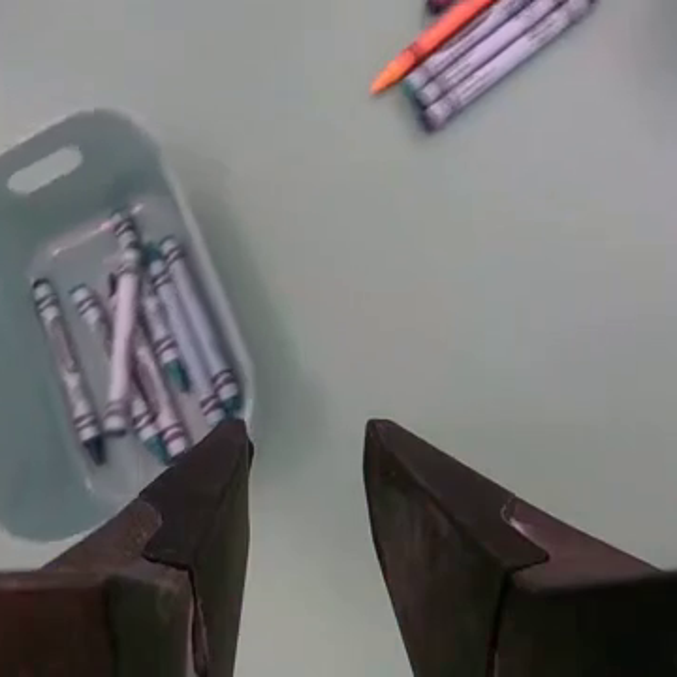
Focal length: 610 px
- fingertips to the pale teal plastic tray seen at (12, 236) along approach axis: 173 mm
- Vertical end effector aim correction toward the orange crayon seen at (392, 76) (wrist cam): Up
- pre-approach fingertip alignment for the pale teal plastic tray seen at (12, 236): 117 mm left, 8 mm up
- the orange crayon seen at (392, 76) forward separation from the gripper tips along the gripper's pointing direction: 197 mm
